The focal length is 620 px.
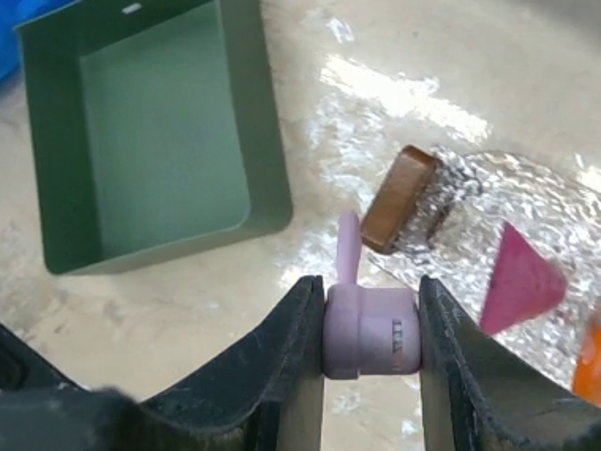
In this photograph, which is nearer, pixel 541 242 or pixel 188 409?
pixel 188 409

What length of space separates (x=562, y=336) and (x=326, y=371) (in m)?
0.27

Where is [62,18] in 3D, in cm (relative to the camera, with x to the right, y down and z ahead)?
(-17.9, -15.8, 49.4)

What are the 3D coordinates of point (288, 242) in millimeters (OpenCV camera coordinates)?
(-7, 12, 452)

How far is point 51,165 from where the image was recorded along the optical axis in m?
0.51

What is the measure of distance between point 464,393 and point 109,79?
0.52m

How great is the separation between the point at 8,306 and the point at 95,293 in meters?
0.10

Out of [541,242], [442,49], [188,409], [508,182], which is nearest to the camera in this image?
[188,409]

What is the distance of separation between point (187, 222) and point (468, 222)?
221 millimetres

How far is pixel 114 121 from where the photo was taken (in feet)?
1.76

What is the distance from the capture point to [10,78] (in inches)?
23.80

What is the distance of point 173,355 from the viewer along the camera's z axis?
495 mm

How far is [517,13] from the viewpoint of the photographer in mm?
382

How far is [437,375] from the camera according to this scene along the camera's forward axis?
0.10 m

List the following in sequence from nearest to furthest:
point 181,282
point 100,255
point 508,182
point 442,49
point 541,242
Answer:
point 541,242 < point 508,182 < point 442,49 < point 181,282 < point 100,255

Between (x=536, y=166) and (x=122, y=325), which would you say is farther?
(x=122, y=325)

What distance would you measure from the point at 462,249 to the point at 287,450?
326 millimetres

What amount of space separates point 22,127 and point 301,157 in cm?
29.0

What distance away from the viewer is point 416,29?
0.41 m

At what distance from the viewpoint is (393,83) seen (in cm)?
42.1

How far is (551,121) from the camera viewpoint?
0.37 metres

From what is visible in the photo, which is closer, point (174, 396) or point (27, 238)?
point (174, 396)

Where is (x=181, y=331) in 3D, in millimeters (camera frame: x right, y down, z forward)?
(-90, 81, 493)
